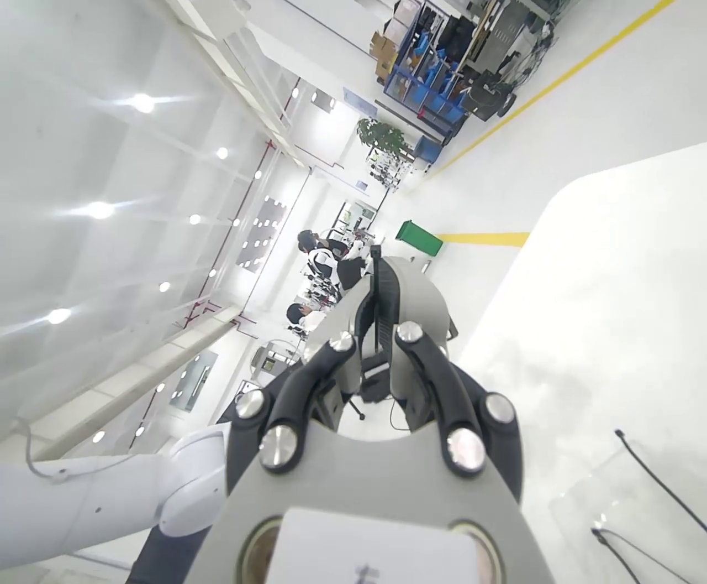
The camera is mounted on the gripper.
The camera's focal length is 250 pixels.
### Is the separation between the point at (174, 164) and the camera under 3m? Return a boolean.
False

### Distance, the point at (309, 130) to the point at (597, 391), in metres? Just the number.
7.67

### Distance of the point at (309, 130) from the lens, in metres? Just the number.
6.54

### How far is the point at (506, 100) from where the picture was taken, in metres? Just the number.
3.00

